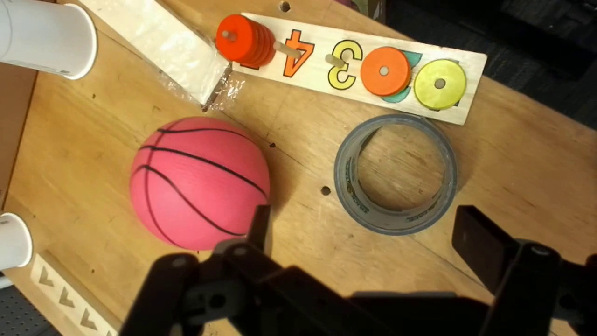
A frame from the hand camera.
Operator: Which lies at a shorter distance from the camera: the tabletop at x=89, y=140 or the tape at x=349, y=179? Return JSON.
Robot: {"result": "tape"}
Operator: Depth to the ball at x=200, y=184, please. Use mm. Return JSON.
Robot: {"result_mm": 259}
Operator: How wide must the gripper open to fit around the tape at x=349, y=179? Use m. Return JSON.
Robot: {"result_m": 0.089}
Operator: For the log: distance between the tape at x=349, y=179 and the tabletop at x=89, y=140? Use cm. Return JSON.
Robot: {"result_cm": 35.8}
